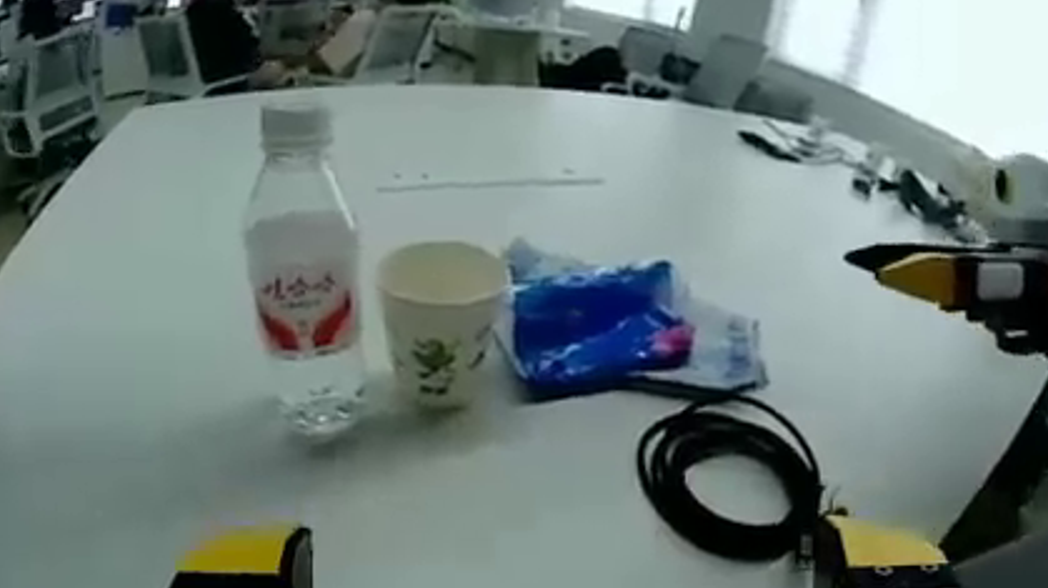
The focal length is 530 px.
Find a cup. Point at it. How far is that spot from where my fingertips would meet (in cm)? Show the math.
Where the fingertips would meet: pixel (537, 512), depth ≈ 12.4 cm
Cup: pixel (431, 351), depth ≈ 27.8 cm
Ahead = object depth - fingertip depth = 27.8 - 12.4 = 15.4 cm
Right of the fingertips ≈ -5.9 cm
Down from the fingertips ≈ -2.7 cm
Total distance = √(ahead² + right² + down²) = √(15.4² + (-5.9)² + (-2.7)²) = 16.7 cm
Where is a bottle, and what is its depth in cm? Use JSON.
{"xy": [298, 216], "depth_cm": 20.6}
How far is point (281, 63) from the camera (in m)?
2.11
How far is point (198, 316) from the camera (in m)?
0.34
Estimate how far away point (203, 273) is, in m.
0.38
